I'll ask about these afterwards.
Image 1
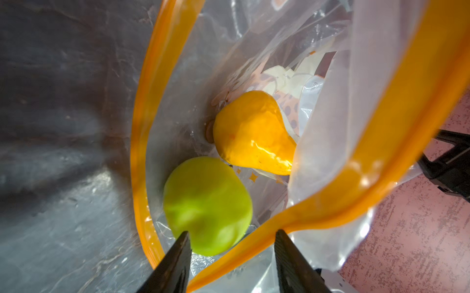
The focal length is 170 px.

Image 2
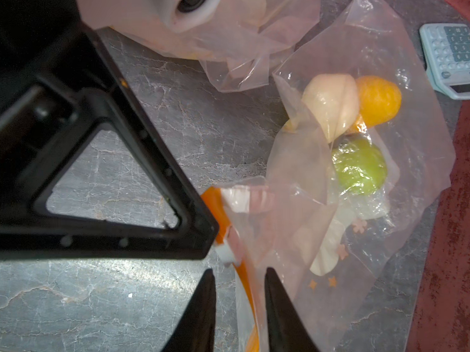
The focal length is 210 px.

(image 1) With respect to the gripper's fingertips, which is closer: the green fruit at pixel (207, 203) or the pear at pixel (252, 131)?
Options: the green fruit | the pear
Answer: the green fruit
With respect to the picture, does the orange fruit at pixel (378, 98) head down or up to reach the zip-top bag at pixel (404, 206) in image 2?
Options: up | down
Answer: down
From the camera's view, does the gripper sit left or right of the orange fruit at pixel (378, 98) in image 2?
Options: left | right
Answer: left
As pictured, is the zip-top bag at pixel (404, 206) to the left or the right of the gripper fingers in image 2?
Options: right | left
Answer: right
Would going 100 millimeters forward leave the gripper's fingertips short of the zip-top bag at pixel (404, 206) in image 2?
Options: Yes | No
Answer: Yes
